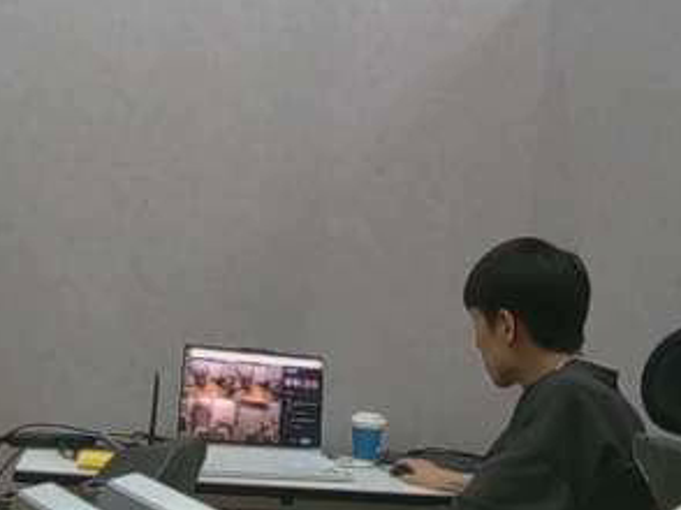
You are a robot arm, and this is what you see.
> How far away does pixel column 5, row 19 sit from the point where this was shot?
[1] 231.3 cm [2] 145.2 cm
[1] 231.3 cm
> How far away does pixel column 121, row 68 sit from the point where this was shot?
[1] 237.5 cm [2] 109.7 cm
[1] 237.5 cm
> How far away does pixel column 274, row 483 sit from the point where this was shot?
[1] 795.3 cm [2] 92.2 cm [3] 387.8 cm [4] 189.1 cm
[4] 189.1 cm
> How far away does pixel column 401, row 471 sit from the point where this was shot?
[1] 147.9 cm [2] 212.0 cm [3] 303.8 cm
[2] 212.0 cm
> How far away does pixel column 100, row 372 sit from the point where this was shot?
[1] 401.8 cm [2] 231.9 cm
[2] 231.9 cm
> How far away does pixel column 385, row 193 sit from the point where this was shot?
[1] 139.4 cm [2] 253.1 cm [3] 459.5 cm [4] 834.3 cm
[2] 253.1 cm
